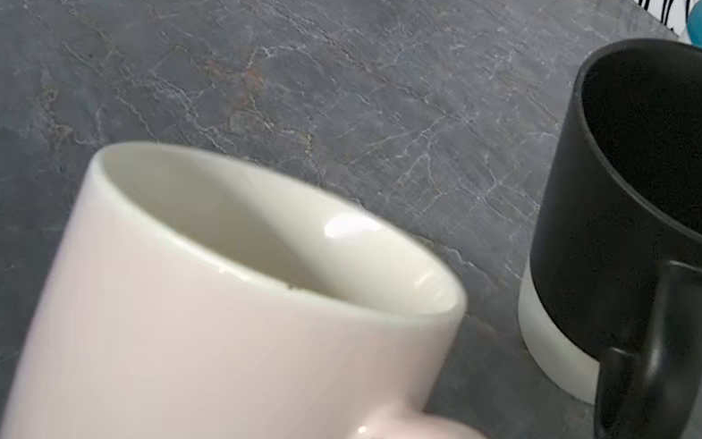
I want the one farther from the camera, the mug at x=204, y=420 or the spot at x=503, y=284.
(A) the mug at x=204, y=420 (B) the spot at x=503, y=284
B
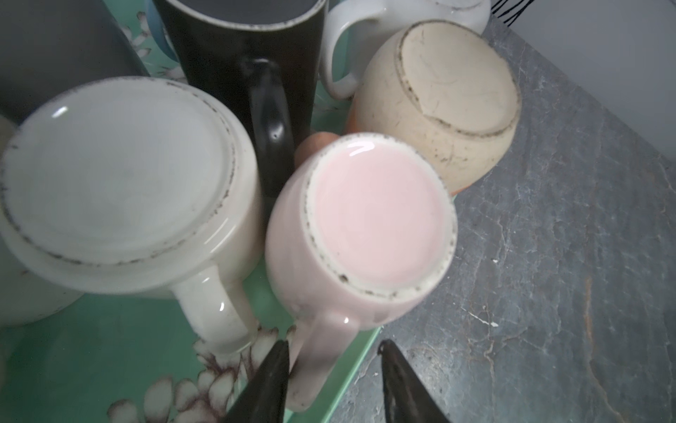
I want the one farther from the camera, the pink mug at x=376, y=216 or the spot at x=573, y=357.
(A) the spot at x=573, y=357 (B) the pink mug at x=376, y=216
A
